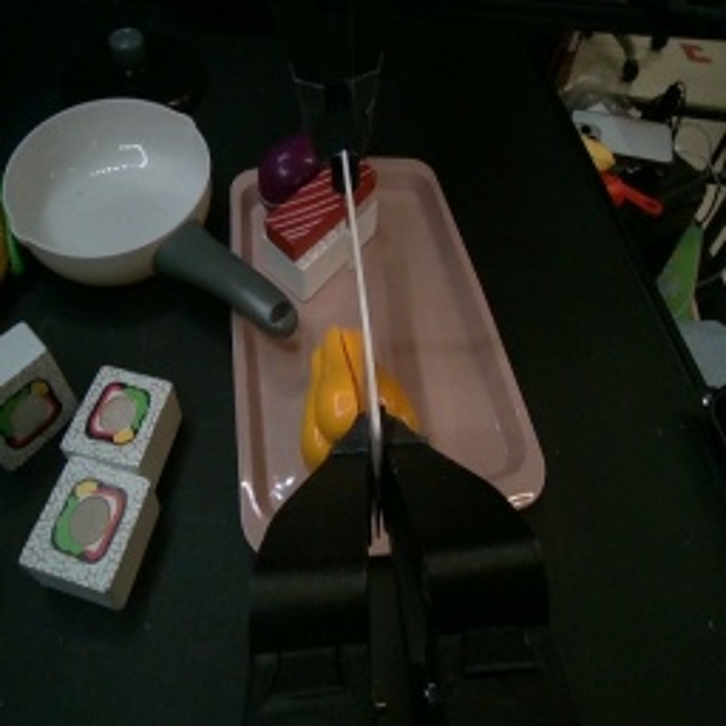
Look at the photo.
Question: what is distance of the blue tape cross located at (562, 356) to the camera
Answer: I'd need a view that shows the blue tape cross, and this one doesn't.

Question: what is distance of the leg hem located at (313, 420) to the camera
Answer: I can't tell, because I don't see any leg hem.

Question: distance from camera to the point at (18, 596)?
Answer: ~19.2 cm

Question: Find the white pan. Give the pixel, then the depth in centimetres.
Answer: (109, 185), 31.1 cm

